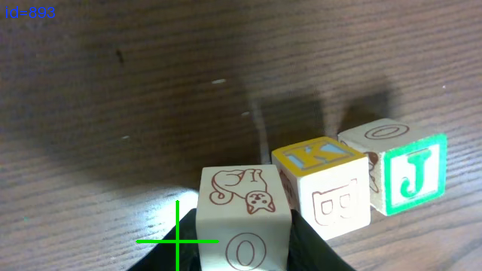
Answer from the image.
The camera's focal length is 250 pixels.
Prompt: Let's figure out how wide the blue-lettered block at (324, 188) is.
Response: 30 mm

